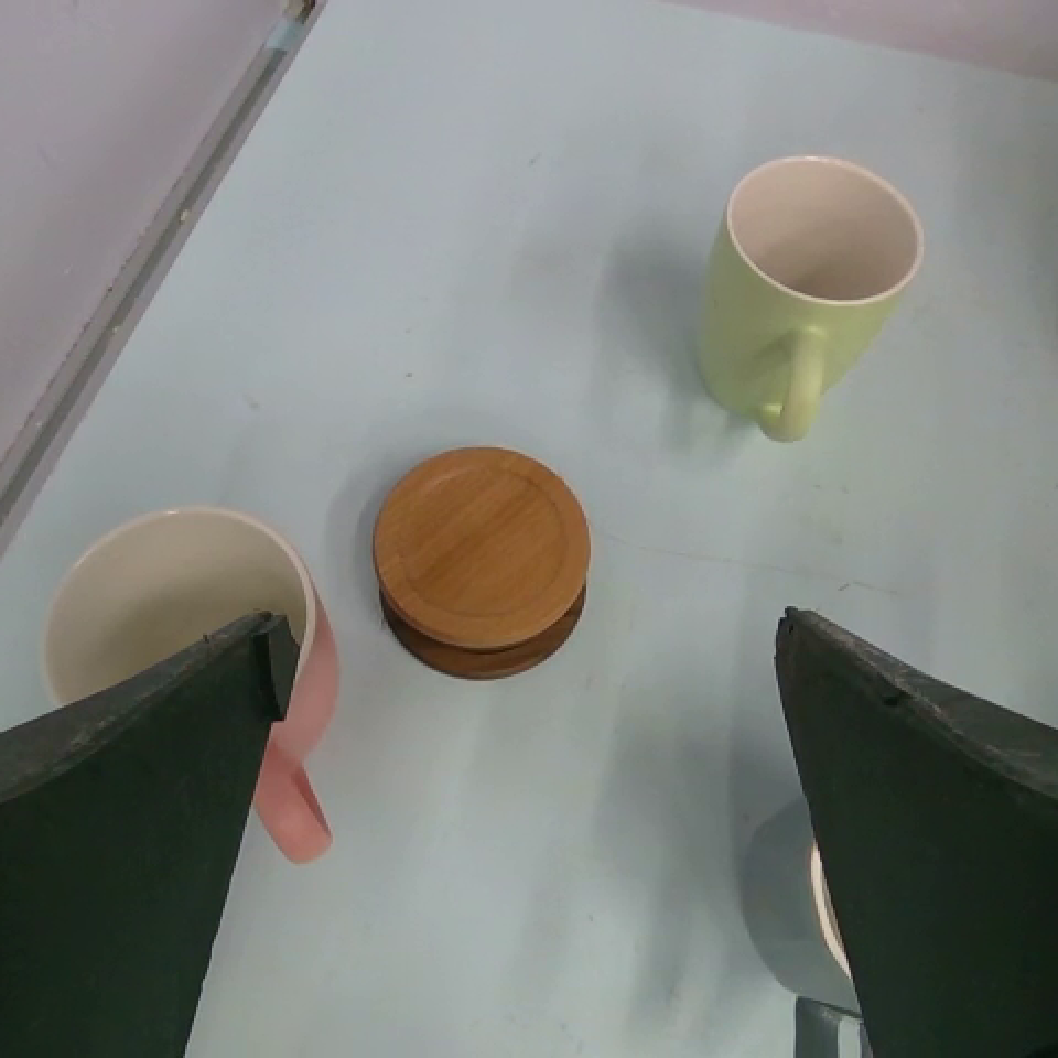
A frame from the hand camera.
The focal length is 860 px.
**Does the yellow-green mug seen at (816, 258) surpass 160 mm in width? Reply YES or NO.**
NO

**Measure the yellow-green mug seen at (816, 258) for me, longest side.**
It's 115 mm long.

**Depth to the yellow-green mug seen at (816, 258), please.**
Maybe 391 mm.

